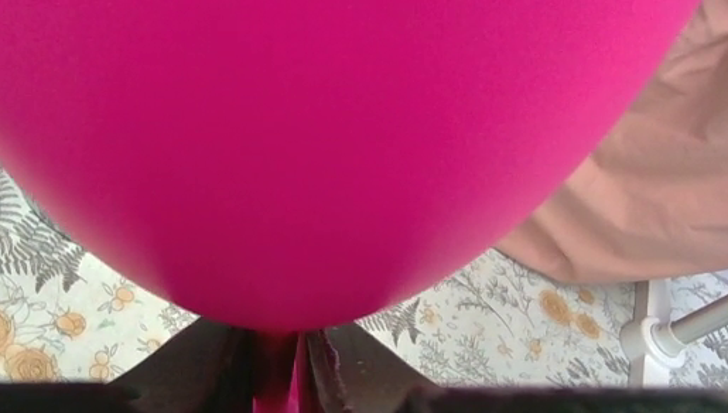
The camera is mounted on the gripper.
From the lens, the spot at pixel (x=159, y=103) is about 63 mm away.
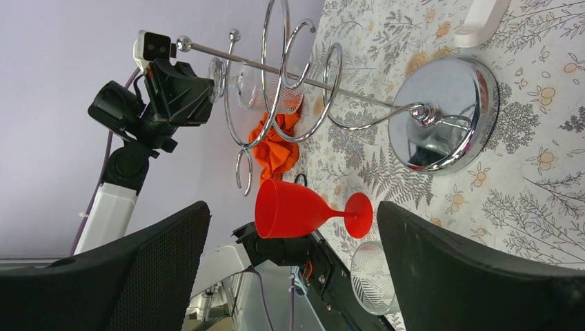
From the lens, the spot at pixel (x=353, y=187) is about 519 mm away.
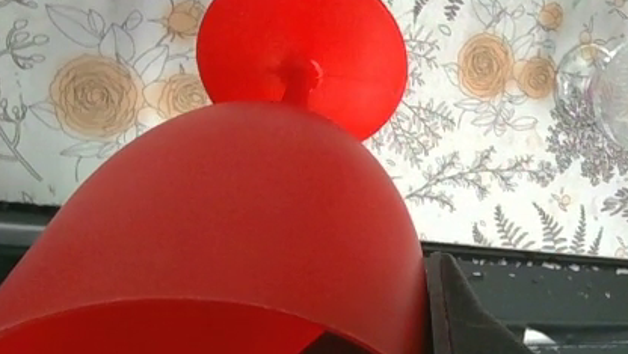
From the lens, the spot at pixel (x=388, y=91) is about 232 mm away.
